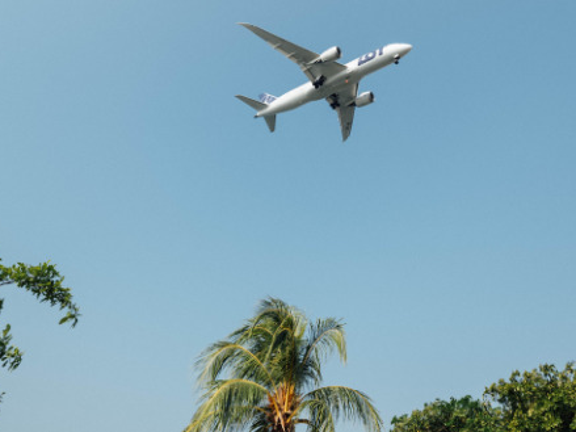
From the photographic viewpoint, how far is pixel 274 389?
44.4ft

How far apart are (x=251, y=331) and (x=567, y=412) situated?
51.0ft

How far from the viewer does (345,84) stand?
86.9 feet

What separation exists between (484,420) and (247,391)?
1787 centimetres

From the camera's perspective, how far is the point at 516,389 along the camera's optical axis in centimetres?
2443

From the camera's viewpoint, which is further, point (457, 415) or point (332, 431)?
point (457, 415)

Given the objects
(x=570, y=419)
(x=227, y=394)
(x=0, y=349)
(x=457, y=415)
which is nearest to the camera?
(x=0, y=349)

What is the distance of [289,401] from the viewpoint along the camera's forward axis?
13.2 metres

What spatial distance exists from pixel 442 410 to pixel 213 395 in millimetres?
21669

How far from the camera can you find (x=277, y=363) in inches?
547

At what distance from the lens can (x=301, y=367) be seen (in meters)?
13.9

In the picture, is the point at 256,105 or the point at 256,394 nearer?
the point at 256,394

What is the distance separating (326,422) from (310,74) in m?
17.6

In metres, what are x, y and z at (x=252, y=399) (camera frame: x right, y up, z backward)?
(-0.79, -4.26, -12.51)

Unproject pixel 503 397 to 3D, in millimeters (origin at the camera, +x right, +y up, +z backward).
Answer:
(10349, -8656, -25107)

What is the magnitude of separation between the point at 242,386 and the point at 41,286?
5309 millimetres

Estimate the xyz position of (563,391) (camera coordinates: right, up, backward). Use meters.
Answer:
(11.69, -7.43, -22.04)

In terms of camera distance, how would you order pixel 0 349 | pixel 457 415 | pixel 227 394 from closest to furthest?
pixel 0 349 < pixel 227 394 < pixel 457 415

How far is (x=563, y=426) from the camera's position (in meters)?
21.6

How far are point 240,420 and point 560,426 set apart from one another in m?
15.7

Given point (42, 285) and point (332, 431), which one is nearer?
point (42, 285)

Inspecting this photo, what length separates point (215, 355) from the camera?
1380 cm

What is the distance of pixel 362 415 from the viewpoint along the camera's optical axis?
12.6 metres
